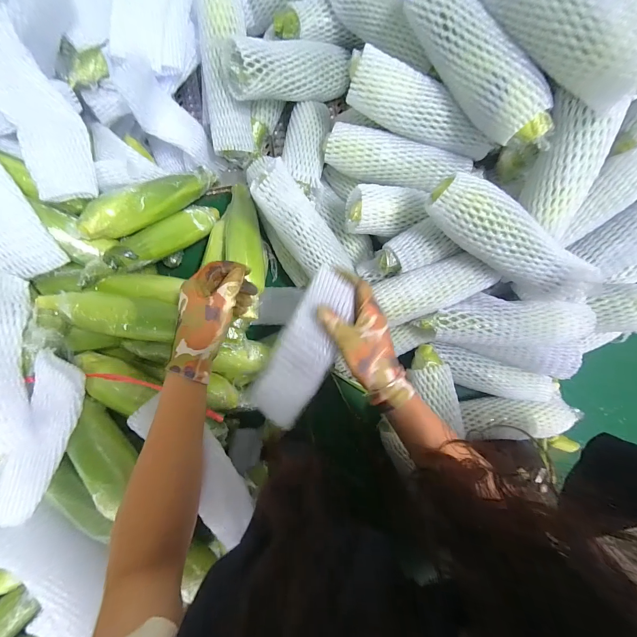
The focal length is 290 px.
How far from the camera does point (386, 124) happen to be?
400 mm

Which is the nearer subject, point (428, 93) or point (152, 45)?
point (428, 93)

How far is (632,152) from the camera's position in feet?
1.137

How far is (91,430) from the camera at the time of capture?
35.9 cm

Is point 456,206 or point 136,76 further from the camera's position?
point 136,76

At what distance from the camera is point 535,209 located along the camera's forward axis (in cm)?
37.1

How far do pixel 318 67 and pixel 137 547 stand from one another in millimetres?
639

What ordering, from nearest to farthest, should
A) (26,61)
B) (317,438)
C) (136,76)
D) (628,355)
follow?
(26,61) < (136,76) < (317,438) < (628,355)

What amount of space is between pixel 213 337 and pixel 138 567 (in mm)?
216

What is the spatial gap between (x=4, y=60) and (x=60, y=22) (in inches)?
3.53

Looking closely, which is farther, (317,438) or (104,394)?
(317,438)

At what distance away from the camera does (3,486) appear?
33.1 centimetres

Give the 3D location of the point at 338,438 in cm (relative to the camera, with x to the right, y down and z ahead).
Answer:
(3.7, 22.5, 55.1)

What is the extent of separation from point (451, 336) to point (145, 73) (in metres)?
0.563

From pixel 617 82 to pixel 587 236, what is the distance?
0.185 m

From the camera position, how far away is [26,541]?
0.337 meters

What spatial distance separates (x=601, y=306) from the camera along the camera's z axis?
425mm

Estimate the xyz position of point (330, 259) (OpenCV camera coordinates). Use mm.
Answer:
(17, -87, 438)

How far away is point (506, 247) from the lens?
349mm

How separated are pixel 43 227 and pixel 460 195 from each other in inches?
20.20

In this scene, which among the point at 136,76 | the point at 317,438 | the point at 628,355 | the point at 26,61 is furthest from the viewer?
the point at 628,355

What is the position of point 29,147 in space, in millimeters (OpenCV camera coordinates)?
(-353, -209, 360)

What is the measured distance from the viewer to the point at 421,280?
1.348 ft
